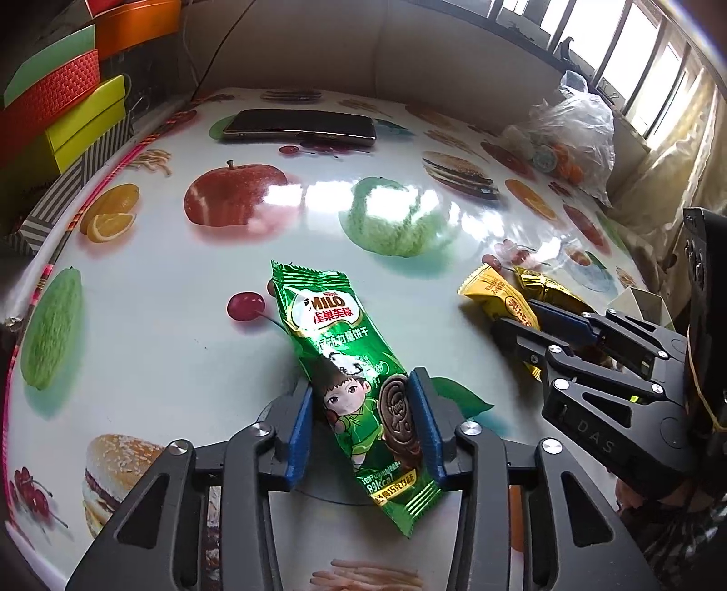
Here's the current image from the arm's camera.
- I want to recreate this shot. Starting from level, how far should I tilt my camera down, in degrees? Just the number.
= 55
